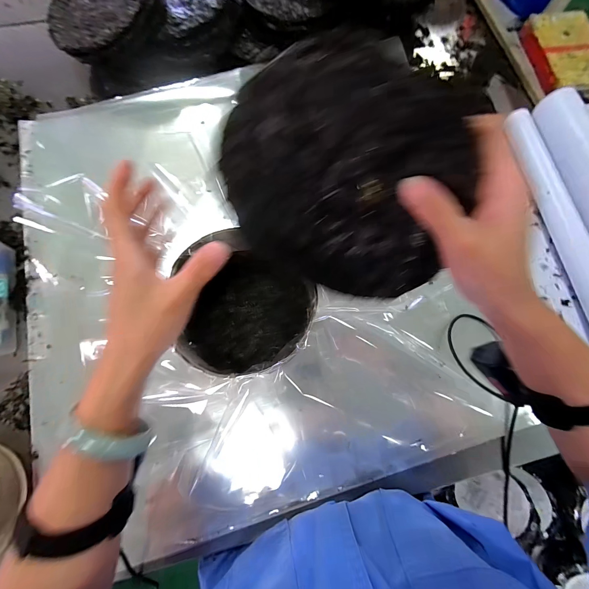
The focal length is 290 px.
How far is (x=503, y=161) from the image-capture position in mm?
180

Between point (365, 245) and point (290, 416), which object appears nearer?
point (365, 245)

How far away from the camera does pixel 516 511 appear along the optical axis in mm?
697

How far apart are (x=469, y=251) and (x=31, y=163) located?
0.70 meters

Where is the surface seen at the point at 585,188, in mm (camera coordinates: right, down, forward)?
(468, -171, 467)

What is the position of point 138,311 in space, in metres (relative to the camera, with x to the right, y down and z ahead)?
(-0.113, 0.012, 0.210)

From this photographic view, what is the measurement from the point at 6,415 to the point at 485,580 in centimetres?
57.0

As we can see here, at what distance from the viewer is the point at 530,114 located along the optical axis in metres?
0.52

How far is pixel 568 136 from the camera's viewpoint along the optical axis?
48.7 cm

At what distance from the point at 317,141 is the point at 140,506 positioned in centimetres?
47.4

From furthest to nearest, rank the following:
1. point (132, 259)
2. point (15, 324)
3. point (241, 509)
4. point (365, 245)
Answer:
point (15, 324) > point (241, 509) > point (365, 245) > point (132, 259)

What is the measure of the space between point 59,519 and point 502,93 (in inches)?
35.30

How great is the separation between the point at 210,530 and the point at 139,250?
366mm

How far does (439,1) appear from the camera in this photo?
0.65 metres

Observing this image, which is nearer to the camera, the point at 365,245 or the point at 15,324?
the point at 365,245

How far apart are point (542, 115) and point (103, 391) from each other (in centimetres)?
75.1

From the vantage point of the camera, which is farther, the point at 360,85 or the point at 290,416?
the point at 290,416

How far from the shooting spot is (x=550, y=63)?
1.767ft

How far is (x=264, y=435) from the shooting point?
0.42 m

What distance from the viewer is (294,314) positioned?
436mm

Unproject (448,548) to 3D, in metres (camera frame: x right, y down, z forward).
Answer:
(0.138, 0.227, 0.259)

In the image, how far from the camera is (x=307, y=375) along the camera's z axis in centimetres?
46.4

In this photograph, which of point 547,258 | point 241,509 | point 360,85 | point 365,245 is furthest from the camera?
point 547,258
